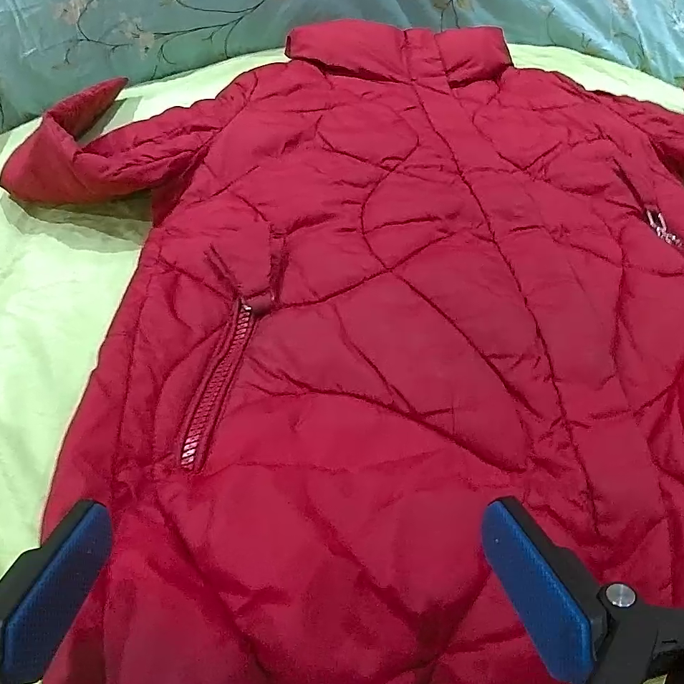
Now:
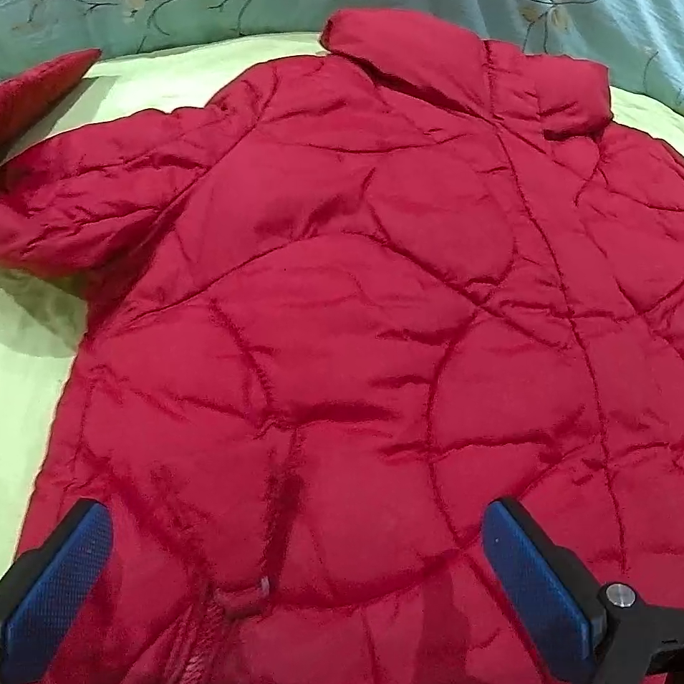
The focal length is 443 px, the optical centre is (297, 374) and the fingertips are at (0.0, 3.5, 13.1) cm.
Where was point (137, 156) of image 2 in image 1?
[175, 129]
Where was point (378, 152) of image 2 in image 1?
[326, 108]
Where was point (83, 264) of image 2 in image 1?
[154, 179]
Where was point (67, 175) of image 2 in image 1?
[127, 148]
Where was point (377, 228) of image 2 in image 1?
[325, 144]
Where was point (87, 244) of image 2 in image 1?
[155, 168]
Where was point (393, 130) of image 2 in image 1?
[336, 96]
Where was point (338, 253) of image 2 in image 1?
[303, 159]
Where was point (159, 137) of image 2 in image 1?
[188, 117]
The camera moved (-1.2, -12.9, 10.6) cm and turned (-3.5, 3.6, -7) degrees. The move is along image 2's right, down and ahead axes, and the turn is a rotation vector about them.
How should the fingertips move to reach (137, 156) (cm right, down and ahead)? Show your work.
In image 1: (175, 129)
Lens distortion: too large to triangulate
Estimated depth ≈ 21.3 cm
Right of the camera ≈ -8.9 cm
Down from the camera ≈ -12.1 cm
From the fingertips = (right, down, depth) − fingertips = (-8.9, -12.1, 21.3) − (0.0, 3.5, 13.1) = (-8.9, -15.6, 8.2) cm
Between the fingers? no
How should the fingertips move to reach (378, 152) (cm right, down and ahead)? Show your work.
In image 1: (326, 108)
Lens distortion: too large to triangulate
Estimated depth ≈ 22.6 cm
Right of the camera ≈ 4.6 cm
Down from the camera ≈ -12.6 cm
From the fingertips = (right, down, depth) − fingertips = (4.6, -12.6, 22.6) − (0.0, 3.5, 13.1) = (4.6, -16.1, 9.5) cm
Between the fingers? no
